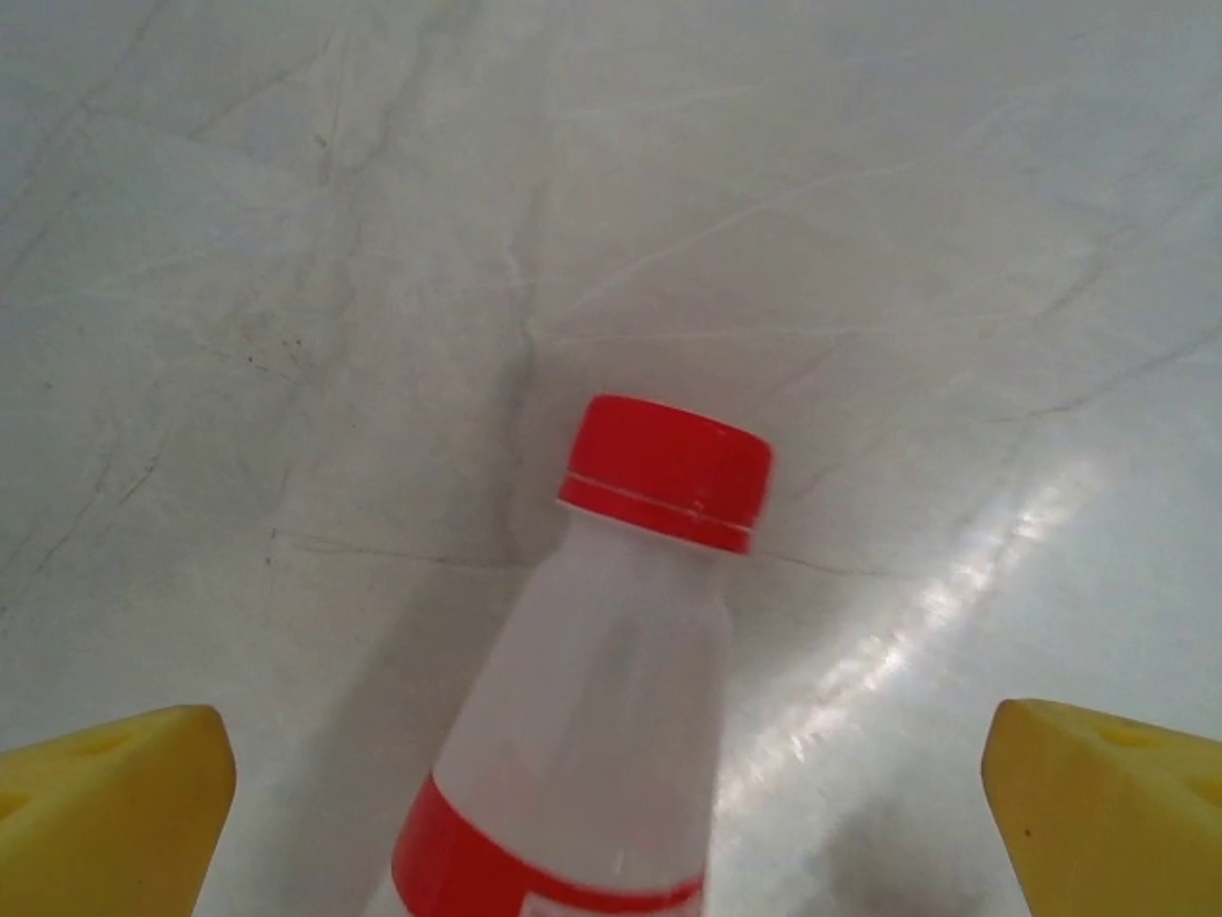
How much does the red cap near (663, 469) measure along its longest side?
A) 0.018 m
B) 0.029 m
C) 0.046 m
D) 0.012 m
B
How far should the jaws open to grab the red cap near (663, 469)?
0.017 m
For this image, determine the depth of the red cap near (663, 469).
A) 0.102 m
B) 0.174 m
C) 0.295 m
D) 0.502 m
A
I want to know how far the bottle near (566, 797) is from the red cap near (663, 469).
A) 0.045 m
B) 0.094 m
A
